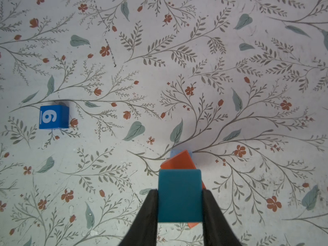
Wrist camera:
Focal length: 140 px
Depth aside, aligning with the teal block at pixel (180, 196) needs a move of 0.001 meters to the right and 0.008 meters up.
